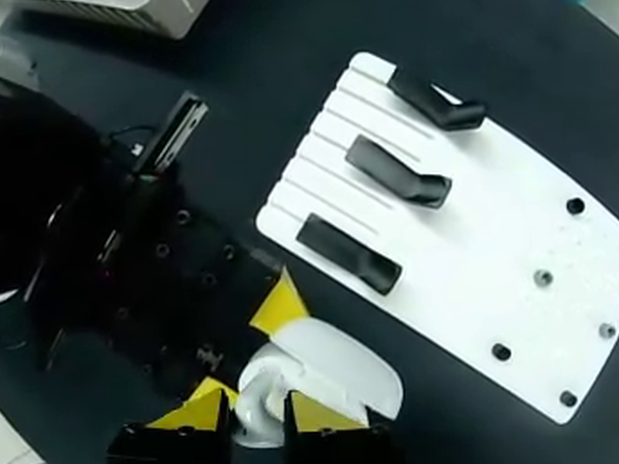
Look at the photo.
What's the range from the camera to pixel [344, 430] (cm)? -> 10 cm
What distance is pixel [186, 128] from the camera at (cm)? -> 13 cm
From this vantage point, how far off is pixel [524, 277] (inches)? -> 9 in
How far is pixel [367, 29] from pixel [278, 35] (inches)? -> 3 in
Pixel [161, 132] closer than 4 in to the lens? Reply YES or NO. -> NO
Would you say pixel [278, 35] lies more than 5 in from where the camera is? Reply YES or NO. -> YES
